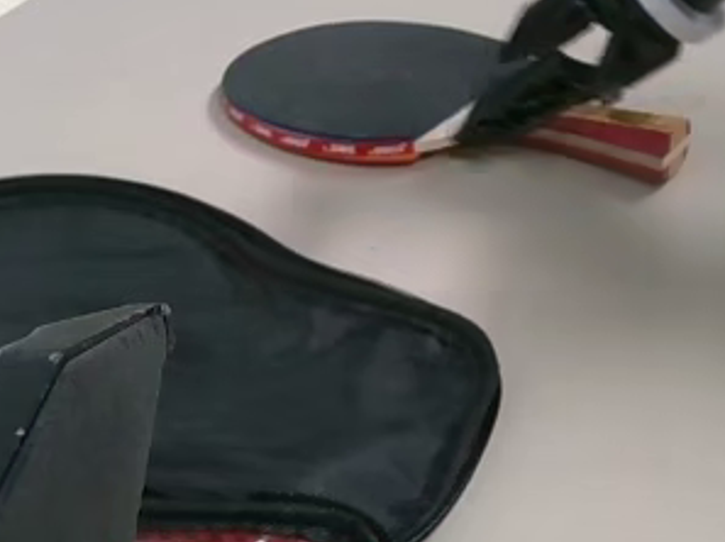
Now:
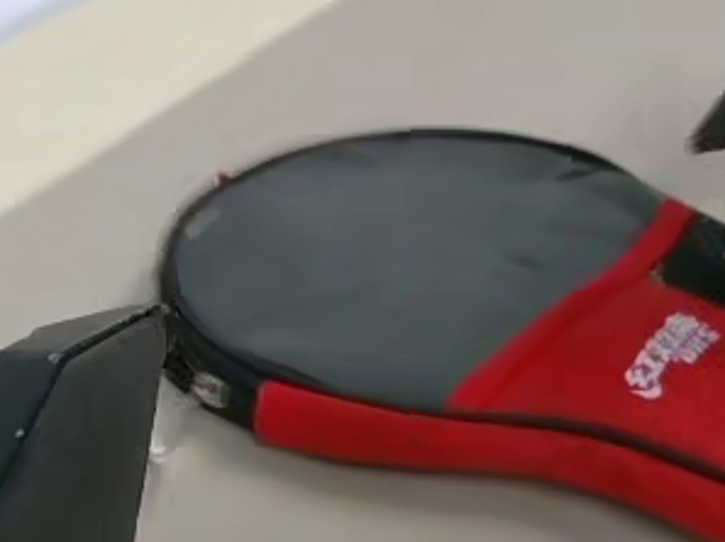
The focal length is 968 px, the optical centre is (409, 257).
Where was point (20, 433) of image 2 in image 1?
on the gripper
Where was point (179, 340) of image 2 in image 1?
out of view
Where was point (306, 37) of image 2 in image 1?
out of view
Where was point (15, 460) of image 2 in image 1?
on the gripper
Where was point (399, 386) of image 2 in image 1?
out of view
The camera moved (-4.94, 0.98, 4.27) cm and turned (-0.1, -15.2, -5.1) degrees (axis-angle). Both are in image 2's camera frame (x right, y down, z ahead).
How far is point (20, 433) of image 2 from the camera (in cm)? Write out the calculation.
Match in image 1: it moves with the camera, so can't triangulate
Estimated depth ≈ 6.8 cm
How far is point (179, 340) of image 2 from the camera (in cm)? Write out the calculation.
Match in image 1: out of view, so can't triangulate
Estimated depth ≈ 30.7 cm
